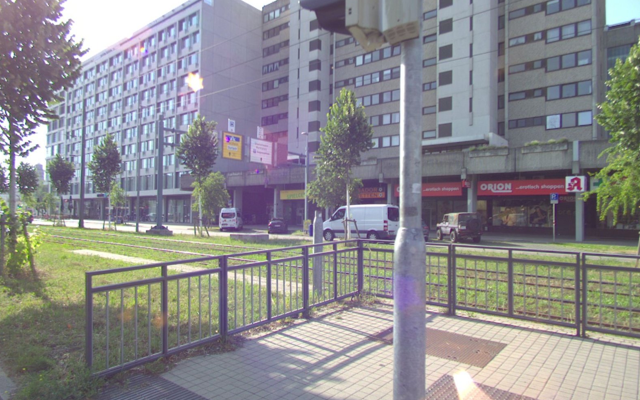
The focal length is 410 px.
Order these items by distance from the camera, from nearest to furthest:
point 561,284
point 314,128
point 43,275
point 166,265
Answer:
point 43,275 < point 561,284 < point 166,265 < point 314,128

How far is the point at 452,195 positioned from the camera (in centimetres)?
3490

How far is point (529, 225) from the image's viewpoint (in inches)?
1475

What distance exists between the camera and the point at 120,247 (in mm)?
16991

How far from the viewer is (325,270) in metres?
10.5

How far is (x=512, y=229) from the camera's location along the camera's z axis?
37296mm

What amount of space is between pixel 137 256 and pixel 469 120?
125 feet

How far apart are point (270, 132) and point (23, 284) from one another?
2286 inches

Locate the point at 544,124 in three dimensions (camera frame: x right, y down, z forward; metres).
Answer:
(21.72, -7.20, 41.58)

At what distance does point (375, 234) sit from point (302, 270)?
46.4 feet

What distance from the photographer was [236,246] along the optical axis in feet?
59.2

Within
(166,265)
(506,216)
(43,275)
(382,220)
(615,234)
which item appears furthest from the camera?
(506,216)

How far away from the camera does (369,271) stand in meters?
10.7

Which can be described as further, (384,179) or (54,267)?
(384,179)

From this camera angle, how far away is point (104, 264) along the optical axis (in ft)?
34.4

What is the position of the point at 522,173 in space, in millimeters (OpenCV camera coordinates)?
(14427, -1838, 30455)

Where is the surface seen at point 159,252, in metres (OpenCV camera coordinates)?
(-5.90, 1.89, 14.49)

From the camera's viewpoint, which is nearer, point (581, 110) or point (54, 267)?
point (54, 267)

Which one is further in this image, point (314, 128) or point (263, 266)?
point (314, 128)

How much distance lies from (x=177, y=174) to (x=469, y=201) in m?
40.5

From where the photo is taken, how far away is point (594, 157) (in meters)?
28.0

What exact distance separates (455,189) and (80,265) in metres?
30.4

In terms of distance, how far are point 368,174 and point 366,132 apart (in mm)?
19811
